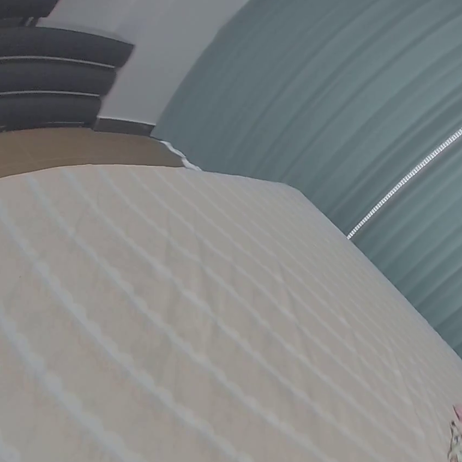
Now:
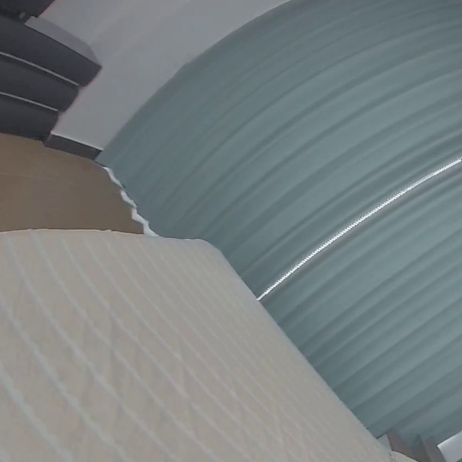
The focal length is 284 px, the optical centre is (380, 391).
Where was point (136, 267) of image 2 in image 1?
[217, 197]
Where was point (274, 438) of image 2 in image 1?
[390, 370]
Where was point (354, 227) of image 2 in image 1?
[439, 154]
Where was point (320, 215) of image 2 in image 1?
[399, 145]
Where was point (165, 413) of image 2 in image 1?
[271, 334]
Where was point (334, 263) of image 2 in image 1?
[421, 194]
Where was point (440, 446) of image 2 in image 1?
out of view
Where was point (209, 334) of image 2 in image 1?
[306, 262]
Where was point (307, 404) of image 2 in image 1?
[414, 340]
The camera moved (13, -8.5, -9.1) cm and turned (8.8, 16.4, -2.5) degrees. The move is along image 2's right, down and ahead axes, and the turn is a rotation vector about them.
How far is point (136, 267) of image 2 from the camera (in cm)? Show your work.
In image 1: (217, 197)
Lens distortion: too large to triangulate
Estimated depth ≈ 59.4 cm
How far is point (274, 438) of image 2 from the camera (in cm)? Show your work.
In image 1: (390, 370)
Lens distortion: too large to triangulate
Estimated depth ≈ 80.4 cm
